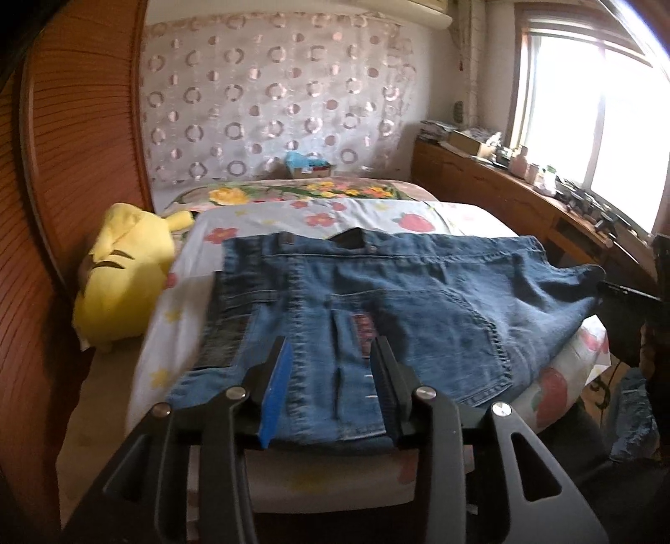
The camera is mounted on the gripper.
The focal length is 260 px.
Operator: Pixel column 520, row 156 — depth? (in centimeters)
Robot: Maybe 128.2 centimeters.
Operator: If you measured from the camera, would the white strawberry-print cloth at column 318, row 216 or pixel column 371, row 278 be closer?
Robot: Going with pixel column 371, row 278.
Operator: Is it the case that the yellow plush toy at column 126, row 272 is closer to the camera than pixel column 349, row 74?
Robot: yes
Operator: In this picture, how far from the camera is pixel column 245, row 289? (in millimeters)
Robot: Pixel column 245, row 289 sits about 248 millimeters away.
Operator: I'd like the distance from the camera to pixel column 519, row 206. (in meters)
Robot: Somewhere near 1.208 meters.
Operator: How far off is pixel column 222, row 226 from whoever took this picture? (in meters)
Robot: About 0.396 meters from the camera.
